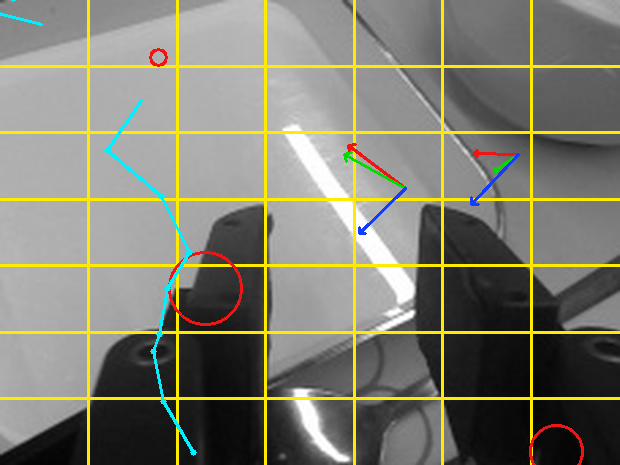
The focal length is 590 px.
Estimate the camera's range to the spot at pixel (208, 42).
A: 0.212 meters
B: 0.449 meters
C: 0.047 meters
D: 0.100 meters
A
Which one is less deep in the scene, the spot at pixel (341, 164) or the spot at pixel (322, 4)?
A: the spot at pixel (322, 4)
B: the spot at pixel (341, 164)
B
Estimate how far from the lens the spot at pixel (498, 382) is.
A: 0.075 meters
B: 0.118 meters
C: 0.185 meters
A
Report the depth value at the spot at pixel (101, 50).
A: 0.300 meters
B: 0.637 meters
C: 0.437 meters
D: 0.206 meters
D
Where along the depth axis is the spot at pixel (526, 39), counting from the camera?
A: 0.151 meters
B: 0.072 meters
A
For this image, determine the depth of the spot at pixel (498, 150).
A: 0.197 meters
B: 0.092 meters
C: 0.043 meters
A
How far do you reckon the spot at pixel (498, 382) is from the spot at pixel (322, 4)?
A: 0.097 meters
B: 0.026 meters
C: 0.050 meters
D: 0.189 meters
D
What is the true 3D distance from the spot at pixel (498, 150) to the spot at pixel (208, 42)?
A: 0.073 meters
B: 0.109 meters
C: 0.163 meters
B
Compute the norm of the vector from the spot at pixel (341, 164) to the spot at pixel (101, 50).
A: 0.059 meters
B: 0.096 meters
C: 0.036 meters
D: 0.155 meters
B
